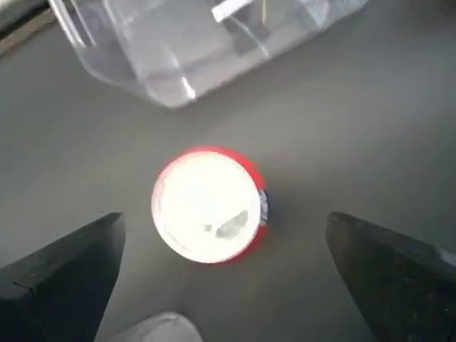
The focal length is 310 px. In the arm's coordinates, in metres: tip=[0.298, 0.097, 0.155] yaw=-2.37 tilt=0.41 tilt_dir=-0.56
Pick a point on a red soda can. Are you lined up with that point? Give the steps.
Red soda can: at (208, 201)
Where the gripper would land: (227, 217)
Error right in the picture ≈ -0.009 m
Error up in the picture ≈ 0.007 m
Picture right, in the arm's axes = (cos(yaw), sin(yaw)) = (cos(-2.37), sin(-2.37)) = (-0.717, -0.697)
Picture up, in the arm's axes = (-sin(yaw), cos(yaw)) = (0.697, -0.717)
Move = error right × picture right + error up × picture up = -0.009 × (-0.717, -0.697) + 0.007 × (0.697, -0.717) = (0.011, 0.001) m
Goal = tip + move = (0.298, 0.097) + (0.011, 0.001) = (0.309, 0.098) m
Length of the move = √(0.011² + 0.001²) = 0.011 m
Lined up (within 0.02 m)? 0.011 < 0.02, so yes
